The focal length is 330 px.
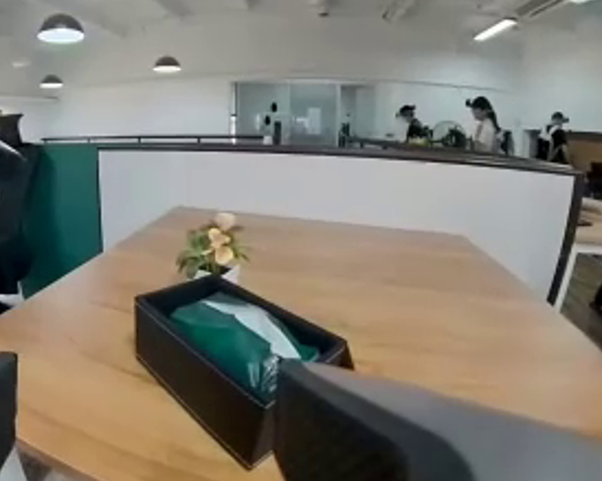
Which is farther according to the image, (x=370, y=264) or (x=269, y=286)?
(x=370, y=264)

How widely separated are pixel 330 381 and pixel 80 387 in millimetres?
373

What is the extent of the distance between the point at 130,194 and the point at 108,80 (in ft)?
19.693

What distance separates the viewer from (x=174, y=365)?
336 millimetres

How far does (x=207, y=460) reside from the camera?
29.0cm

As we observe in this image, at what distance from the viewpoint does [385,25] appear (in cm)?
558.0

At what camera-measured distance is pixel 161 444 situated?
290mm

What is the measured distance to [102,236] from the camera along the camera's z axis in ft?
4.065

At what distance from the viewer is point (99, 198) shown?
1190mm

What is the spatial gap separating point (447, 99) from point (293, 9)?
317.9 cm

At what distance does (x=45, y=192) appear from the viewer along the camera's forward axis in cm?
120.6

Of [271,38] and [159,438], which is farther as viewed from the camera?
[271,38]

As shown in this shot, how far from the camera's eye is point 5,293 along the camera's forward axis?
1.008 m

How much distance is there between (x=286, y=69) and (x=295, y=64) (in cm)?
17.8

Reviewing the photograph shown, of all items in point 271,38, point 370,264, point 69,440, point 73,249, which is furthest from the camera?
point 271,38

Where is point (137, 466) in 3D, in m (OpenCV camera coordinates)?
(-0.130, 0.217, 0.258)

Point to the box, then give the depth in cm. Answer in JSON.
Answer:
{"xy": [236, 356], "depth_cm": 32.6}

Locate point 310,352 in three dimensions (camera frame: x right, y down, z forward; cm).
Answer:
(1.4, 11.5, 35.7)
